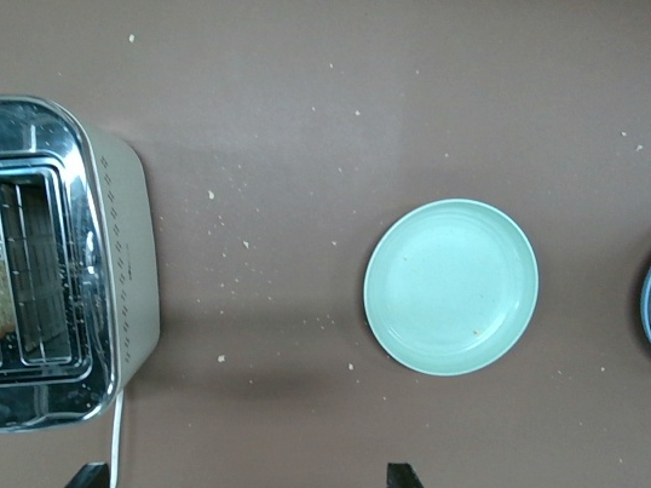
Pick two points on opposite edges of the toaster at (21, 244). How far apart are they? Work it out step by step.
True size ≈ 24.3 cm
Opposite edges: (2, 95), (46, 426)
Size in the image = √((46 - 2)² + (426 - 95)²) = 334 px
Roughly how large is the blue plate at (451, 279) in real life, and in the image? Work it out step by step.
True size ≈ 19.9 cm
Opposite edges: (451, 200), (451, 374)
Size in the image = 374 - 200 = 174 px
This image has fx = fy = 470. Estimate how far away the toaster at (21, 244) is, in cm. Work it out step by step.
Distance from the camera = focal length · true size / size in the image = 470 · 24.3 / 334 = 34.2 cm
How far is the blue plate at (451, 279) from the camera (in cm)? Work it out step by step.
Distance from the camera = focal length · true size / size in the image = 470 · 19.9 / 174 = 53.8 cm
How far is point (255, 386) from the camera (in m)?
0.553
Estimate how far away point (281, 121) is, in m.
0.504
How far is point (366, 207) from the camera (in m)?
0.524
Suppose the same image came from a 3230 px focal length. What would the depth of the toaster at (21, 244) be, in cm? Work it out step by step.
Distance from the camera = focal length · true size / size in the image = 3230 · 24.3 / 334 = 235.0 cm
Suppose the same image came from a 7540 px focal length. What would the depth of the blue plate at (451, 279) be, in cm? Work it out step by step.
Distance from the camera = focal length · true size / size in the image = 7540 · 19.9 / 174 = 862.3 cm
